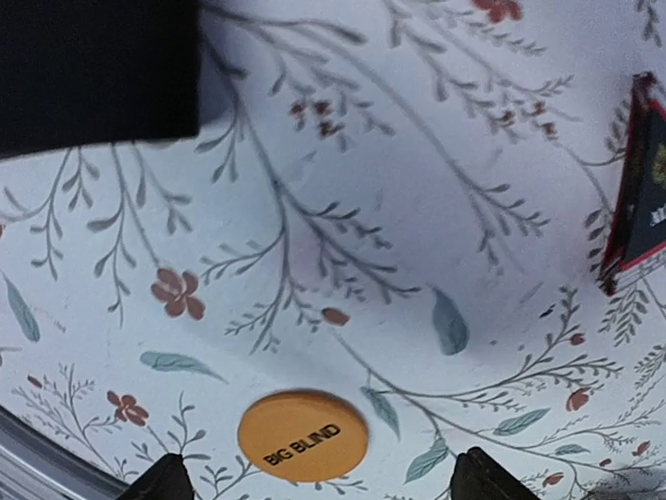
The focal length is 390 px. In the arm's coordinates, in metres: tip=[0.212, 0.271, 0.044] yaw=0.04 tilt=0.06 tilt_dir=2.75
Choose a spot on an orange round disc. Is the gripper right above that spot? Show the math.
Orange round disc: pixel (300, 436)
Spot straight below the gripper: (326, 387)
Error right in the picture ≈ -0.010 m
Error up in the picture ≈ -0.024 m
Picture right, in the arm's axes = (cos(yaw), sin(yaw)) = (cos(0.04), sin(0.04)) = (0.999, 0.040)
Picture up, in the arm's axes = (-sin(yaw), cos(yaw)) = (-0.040, 0.999)
Move = error right * picture right + error up * picture up = -0.010 * (0.999, 0.040) + (-0.024) * (-0.040, 0.999) = (-0.009, -0.024) m
New position = tip + move = (0.212, 0.271) + (-0.009, -0.024) = (0.203, 0.247) m
Length of the move = sqrt((-0.009)^2 + (-0.024)^2) = 0.026 m
Lined up (within 0.02 m)? 0.026 >= 0.02, so no
